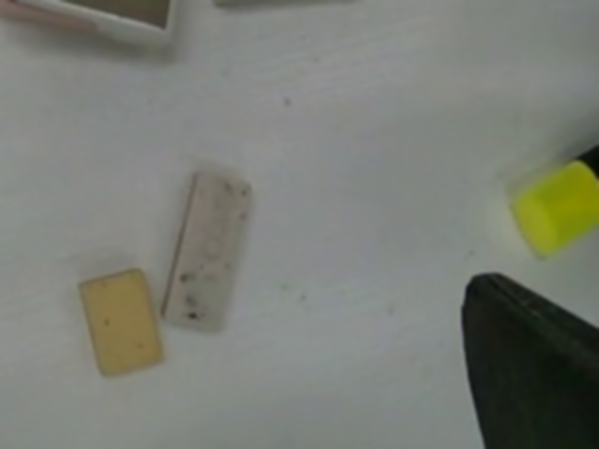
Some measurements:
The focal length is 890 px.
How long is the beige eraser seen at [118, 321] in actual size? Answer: Approximately 34 mm.
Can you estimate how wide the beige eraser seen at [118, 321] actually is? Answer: Approximately 23 mm.
